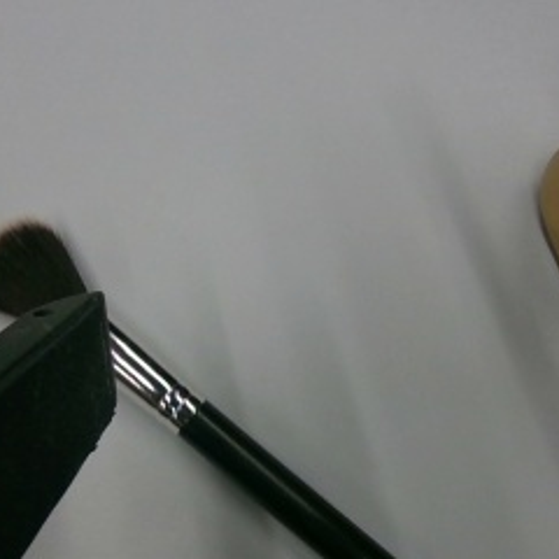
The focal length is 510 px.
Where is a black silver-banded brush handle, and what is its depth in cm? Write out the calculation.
Pixel: (287, 497)
Opposite edges: (224, 472), (250, 441)
Span in the image = sqrt((250 - 224)**2 + (472 - 441)**2) = 40 px
Physical span ~ 1.0 cm
Distance from the camera = focal length * physical span / span in the image = 510 * 1.0 / 40 = 12.8 cm
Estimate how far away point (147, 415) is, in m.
0.143
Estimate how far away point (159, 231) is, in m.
0.163
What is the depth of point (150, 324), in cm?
15.2
